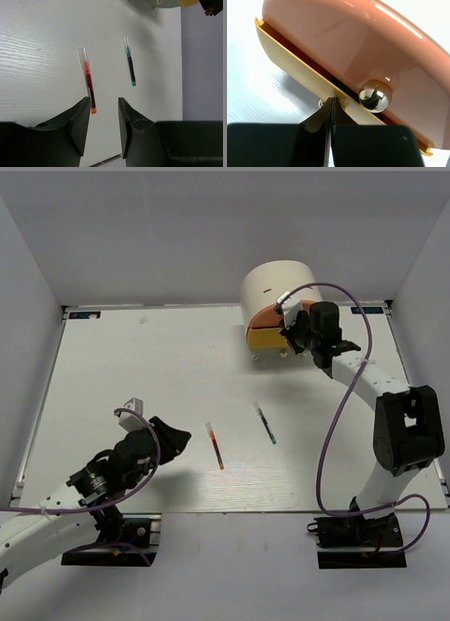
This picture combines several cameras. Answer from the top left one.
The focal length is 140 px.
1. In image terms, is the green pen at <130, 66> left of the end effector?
Nope.
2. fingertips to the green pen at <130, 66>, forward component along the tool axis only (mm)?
Projected onto the approach axis, the distance from the fingertips to the green pen at <130, 66> comes to 209 millimeters.
